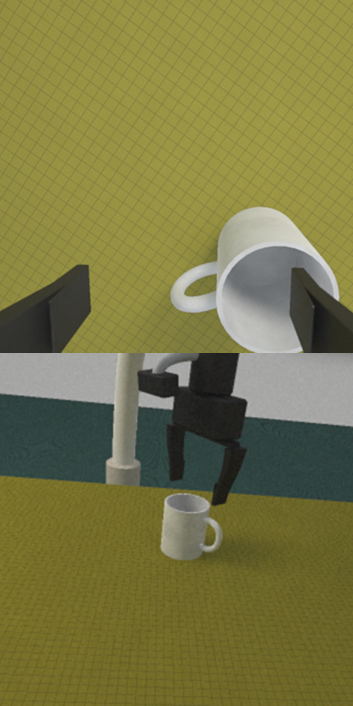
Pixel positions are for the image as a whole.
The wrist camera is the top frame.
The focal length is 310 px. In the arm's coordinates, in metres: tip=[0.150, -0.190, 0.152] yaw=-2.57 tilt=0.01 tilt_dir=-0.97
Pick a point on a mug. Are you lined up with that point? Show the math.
Mug: pixel (256, 279)
Going straight down, the gripper lands at: (205, 214)
Error right in the image: about 0.048 m
Error up in the image: about -0.059 m
Image right, in the arm's axes = (cos(yaw), sin(yaw)) = (cos(-2.57), sin(-2.57)) = (-0.841, -0.541)
Image up, in the arm's axes = (-sin(yaw), cos(yaw)) = (0.541, -0.841)
Move = error right * image right + error up * image up = 0.048 * (-0.841, -0.541) + (-0.059) * (0.541, -0.841) = (-0.072, 0.024) m
Goal = tip + move = (0.150, -0.190) + (-0.072, 0.024) = (0.078, -0.166) m
Distance to move = sqrt((-0.072)^2 + 0.024^2) = 0.076 m
Lined up (within 0.02 m)? 0.076 >= 0.02, so no
